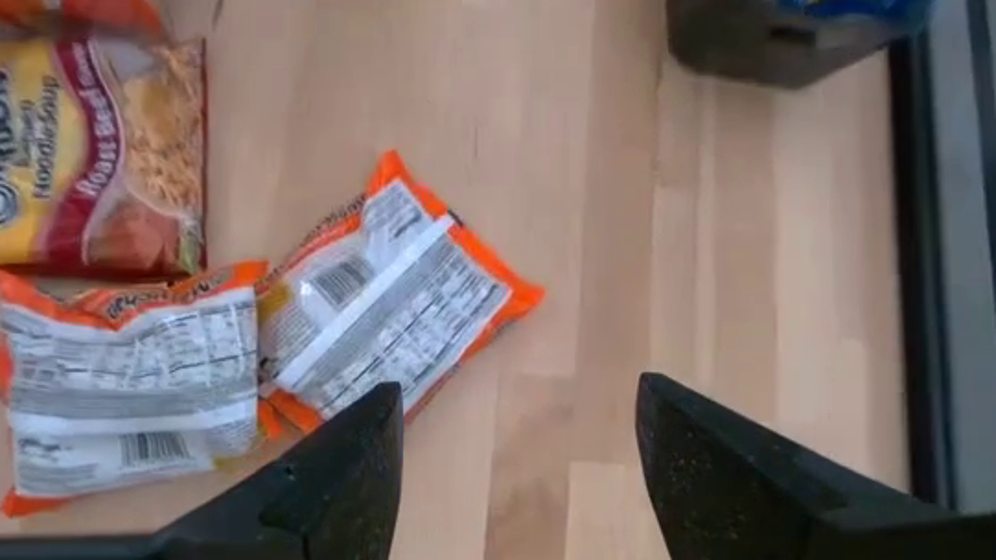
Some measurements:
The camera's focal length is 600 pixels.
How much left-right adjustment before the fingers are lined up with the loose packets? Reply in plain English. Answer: About 47mm left, I think.
